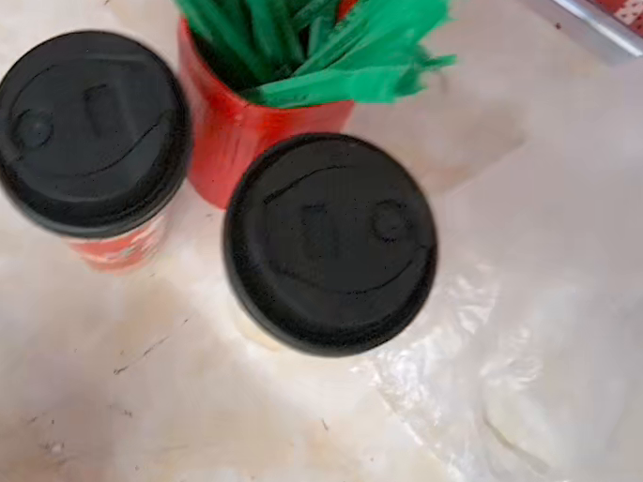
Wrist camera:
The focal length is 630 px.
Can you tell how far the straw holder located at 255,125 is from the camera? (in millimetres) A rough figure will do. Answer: about 303 millimeters
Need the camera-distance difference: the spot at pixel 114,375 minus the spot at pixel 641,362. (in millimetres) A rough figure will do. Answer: about -86 millimeters
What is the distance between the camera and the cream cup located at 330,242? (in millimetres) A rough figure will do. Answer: about 259 millimeters
